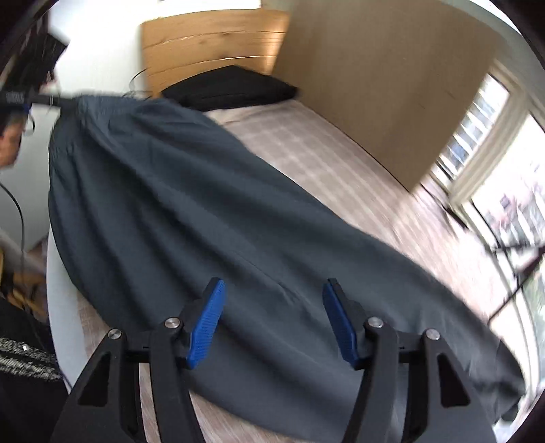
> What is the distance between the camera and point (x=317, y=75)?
37.7 centimeters from the camera.
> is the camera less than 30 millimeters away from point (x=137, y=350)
No.
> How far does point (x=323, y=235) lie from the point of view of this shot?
That's 23.0 centimeters.
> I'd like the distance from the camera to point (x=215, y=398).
Roughly 13.3 centimeters.
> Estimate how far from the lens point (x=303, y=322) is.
Somewhere near 18.2 centimeters.
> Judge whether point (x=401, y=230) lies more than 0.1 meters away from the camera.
Yes.
